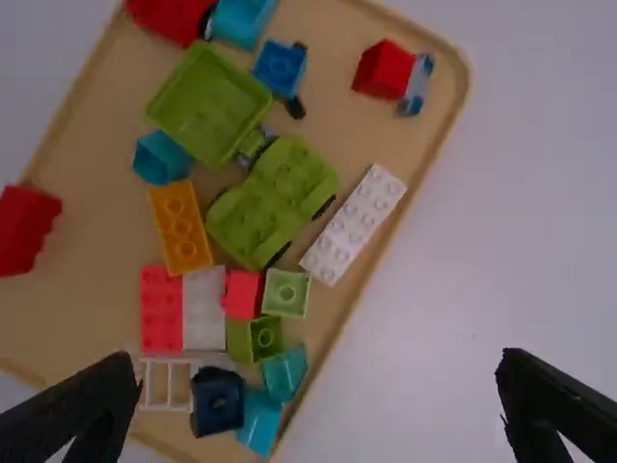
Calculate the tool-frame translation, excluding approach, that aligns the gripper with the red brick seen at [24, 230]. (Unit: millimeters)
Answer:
Left: 209 mm / down: 41 mm.
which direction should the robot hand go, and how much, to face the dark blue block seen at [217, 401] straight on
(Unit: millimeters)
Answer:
Left: 65 mm / down: 132 mm.
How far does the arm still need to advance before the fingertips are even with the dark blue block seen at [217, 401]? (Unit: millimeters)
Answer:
101 mm.
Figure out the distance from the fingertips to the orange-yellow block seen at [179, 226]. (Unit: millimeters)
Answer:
206 mm.
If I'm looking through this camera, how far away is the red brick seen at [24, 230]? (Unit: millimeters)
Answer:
266 mm.
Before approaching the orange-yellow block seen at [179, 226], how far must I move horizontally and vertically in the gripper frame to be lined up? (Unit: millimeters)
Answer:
Left: 99 mm / down: 41 mm.
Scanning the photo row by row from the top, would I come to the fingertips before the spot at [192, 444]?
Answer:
Yes.
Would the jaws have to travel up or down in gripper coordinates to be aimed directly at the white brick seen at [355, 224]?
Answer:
Down.
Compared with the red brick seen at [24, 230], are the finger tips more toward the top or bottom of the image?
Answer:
Bottom.
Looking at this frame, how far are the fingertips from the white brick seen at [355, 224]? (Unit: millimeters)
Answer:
197 mm.
